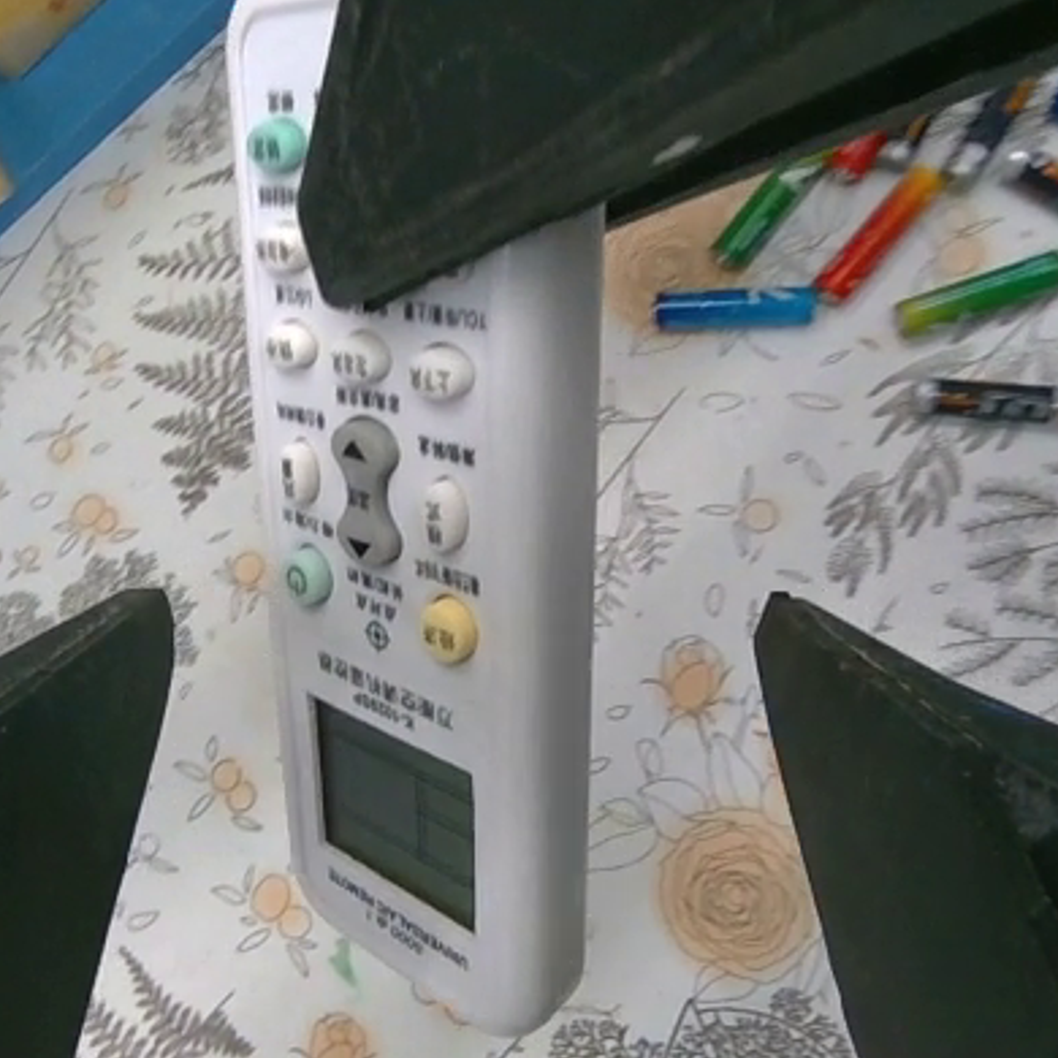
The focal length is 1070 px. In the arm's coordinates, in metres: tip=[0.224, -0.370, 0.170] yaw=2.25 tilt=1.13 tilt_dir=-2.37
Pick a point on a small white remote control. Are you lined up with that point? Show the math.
Small white remote control: pixel (427, 421)
Spot straight below the gripper: (465, 621)
Gap right in the picture ≈ 0.005 m (measured in the arm's xy plane; from this camera angle, the point appears left of the landing spot)
Gap up in the picture ≈ 0.017 m
Picture right, in the arm's axes = (cos(yaw), sin(yaw)) = (cos(2.25), sin(2.25)) = (-0.628, 0.778)
Picture up, in the arm's axes = (-sin(yaw), cos(yaw)) = (-0.778, -0.628)
Move = gap right * picture right + gap up * picture up = 0.005 * (-0.628, 0.778) + 0.017 * (-0.778, -0.628) = (-0.016, -0.007) m
New position = tip + move = (0.224, -0.370) + (-0.016, -0.007) = (0.208, -0.377) m
Length of the move = sqrt((-0.016)^2 + (-0.007)^2) = 0.017 m
Lined up (within 0.02 m)? 0.017 < 0.02, so yes
